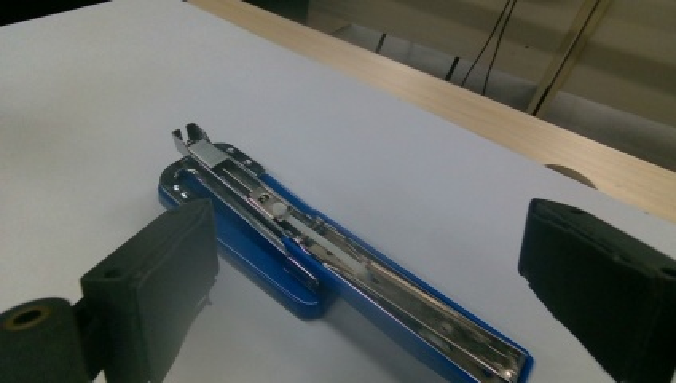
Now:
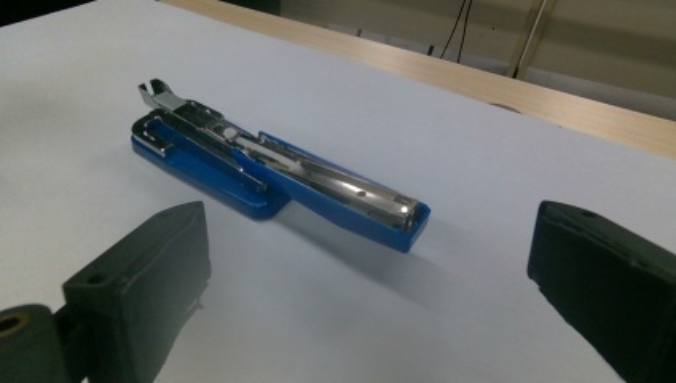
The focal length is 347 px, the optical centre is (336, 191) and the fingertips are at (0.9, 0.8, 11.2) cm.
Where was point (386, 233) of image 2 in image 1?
out of view
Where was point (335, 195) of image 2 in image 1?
[409, 321]
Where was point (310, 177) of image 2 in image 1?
[379, 290]
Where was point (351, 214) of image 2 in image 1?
[427, 349]
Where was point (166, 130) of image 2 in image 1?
[199, 185]
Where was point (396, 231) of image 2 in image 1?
out of view
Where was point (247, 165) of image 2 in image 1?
[300, 257]
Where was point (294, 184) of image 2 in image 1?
[361, 298]
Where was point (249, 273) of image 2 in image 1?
out of view
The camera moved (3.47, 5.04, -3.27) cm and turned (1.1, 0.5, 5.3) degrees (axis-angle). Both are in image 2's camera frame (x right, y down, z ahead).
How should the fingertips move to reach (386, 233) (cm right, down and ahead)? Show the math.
In image 1: out of view, so can't triangulate
Depth ≈ 15.8 cm
Right of the camera = (x - centre x) · depth / focal length = (386 - 336) · 15.8 / 347 = 2.3 cm
Down from the camera = (y - centre y) · depth / focal length = (233 - 191) · 15.8 / 347 = 1.9 cm
Offset = (right, down, depth) - fingertips = (2.3, 1.9, 15.8) - (0.9, 0.8, 11.2) = (1.4, 1.1, 4.6) cm
Between the fingers? no
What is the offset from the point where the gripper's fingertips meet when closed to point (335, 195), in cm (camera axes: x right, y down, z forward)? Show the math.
In image 1: (409, 321)
Lens distortion: small
With the camera's turn undone = (409, 321) rotated by (-1.1, -0.5, -5.3) degrees = (418, 321)
Disparity in y = 321 - 195 = 126 px
Pixels from centre = 321 - 191 = 130 px
Depth = (focal length · move down - pixels from centre · move ahead) / disparity = (347 · 5.04 - 130 · (-3.27)) / 126 = (1748.88 - (-425.1)) / 126 = 2173.98 / 126 = 17.3 cm
Right of the camera = (x - centre x) · depth / focal length = (335 - 336) · 17.3 / 347 = 0.0 cm
Down from the camera = (y - centre y) · depth / focal length = (195 - 191) · 17.3 / 347 = 0.2 cm
Offset = (right, down, depth) - fingertips = (0.0, 0.2, 17.3) - (0.9, 0.8, 11.2) = (-0.9, -0.6, 6.1) cm
Between the fingers? no
